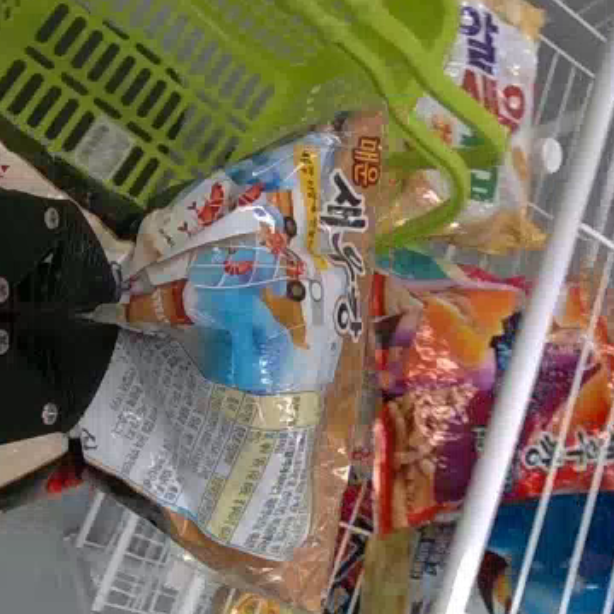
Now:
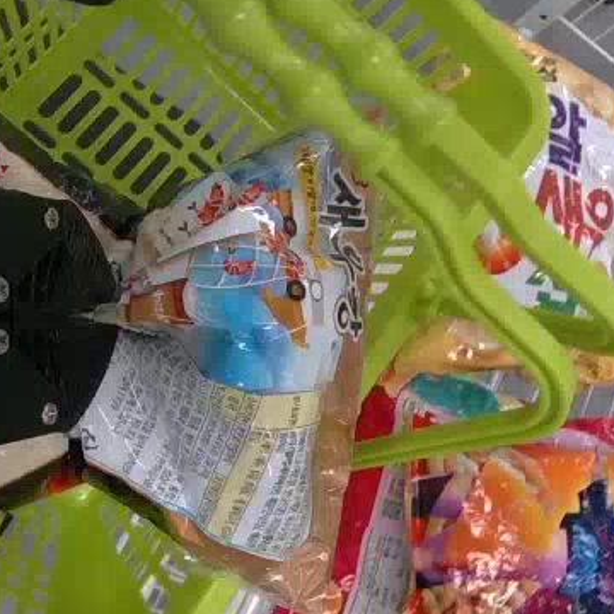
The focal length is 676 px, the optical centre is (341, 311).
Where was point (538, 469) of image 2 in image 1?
[469, 304]
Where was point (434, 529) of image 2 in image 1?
[393, 356]
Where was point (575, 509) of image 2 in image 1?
[500, 332]
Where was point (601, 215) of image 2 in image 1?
[514, 107]
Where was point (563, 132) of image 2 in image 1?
[479, 37]
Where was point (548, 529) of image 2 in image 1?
[480, 348]
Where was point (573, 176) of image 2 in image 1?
[490, 75]
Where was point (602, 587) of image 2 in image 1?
hidden
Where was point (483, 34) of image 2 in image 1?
out of view
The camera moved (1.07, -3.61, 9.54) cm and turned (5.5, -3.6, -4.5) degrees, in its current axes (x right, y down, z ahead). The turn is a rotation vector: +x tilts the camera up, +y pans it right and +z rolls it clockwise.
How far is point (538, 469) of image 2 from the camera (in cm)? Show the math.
Match in image 1: (469, 304)
Lens distortion: small
Corrected for the turn = (469, 304) rotated by (-5.5, 3.6, 4.5) degrees = (512, 381)
Shift in y = 381 - 469 = -88 px
Pixels from centre = 381 - 311 = 70 px
Depth = (focal length * move down - pixels from centre * move ahead) / shift = (676 * (-3.61) - 70 * 9.54) / (-88) = (-2440.36 - 667.8) / (-88) = -3108.16 / (-88) = 35.3 cm
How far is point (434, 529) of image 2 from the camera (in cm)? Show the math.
Match in image 1: (393, 356)
Lens distortion: small
Corrected for the turn = (393, 356) rotated by (-5.5, 3.6, 4.5) degrees = (430, 428)
Shift in y = 428 - 529 = -101 px
Pixels from centre = 428 - 311 = 117 px
Depth = (focal length * move down - pixels from centre * move ahead) / shift = (676 * (-3.61) - 117 * 9.54) / (-101) = (-2440.36 - 1116.18) / (-101) = -3556.54 / (-101) = 35.2 cm
